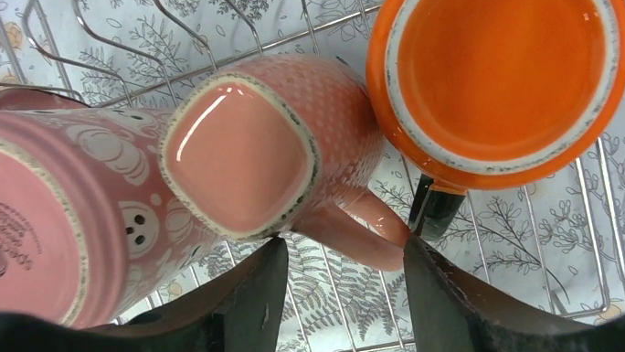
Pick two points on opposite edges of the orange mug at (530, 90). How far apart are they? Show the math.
True size ≈ 7.9 cm
Opposite edges: (368, 90), (624, 90)
Apparent size = 624 - 368 = 256 px
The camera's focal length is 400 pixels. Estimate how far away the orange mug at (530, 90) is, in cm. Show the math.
Depth = focal length × true size / apparent size = 400 × 7.9 / 256 = 12.3 cm
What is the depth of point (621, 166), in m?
0.225
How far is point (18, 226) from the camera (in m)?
0.131
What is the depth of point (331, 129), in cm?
13.2
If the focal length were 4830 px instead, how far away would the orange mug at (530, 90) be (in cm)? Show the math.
Depth = focal length × true size / apparent size = 4830 × 7.9 / 256 = 149.1 cm
